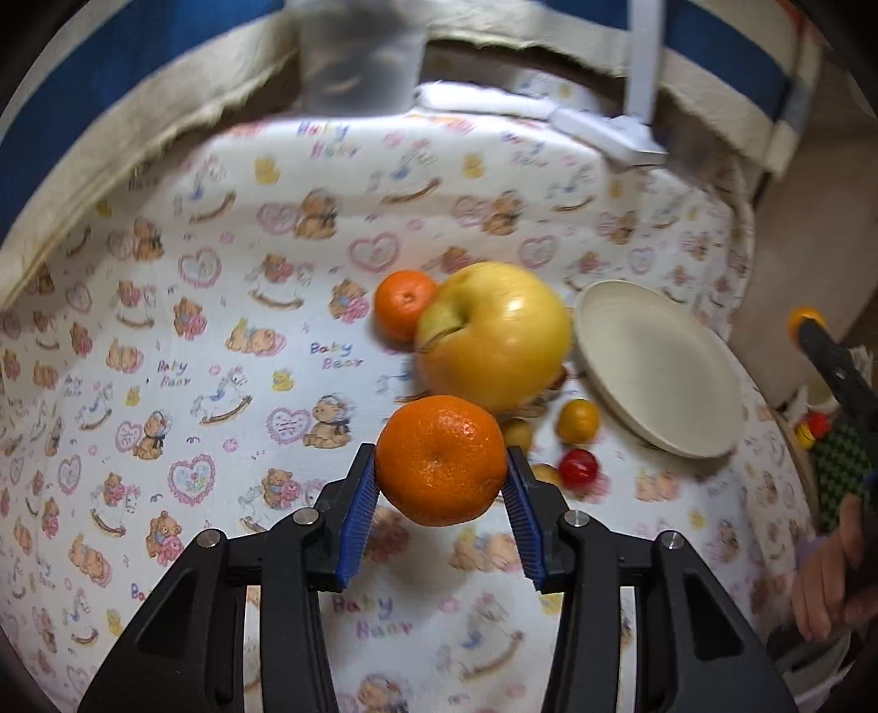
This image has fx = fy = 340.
**Question:** Can you confirm whether the mandarin at 440,454 is narrower than 3 cm? Answer yes or no.
**Answer:** No

**Question:** Which vertical direction in the frame gets the mandarin at 440,454 over to the big yellow apple at 492,340?
**Answer:** Up

**Question:** Along the horizontal axis of the image, is the plate at 659,369 left or right of the mandarin at 440,454?
**Answer:** Right

**Question:** right or left: where does the plate at 659,369 have to go to get to the big yellow apple at 492,340?
**Answer:** Left

**Question:** If the mandarin at 440,454 is the reference, is the big yellow apple at 492,340 farther from the camera or closer?
**Answer:** Farther

**Question:** Against the plate at 659,369 as a reference, what is the depth of the mandarin at 440,454 relative to the camera? Answer farther or closer.
**Answer:** Closer

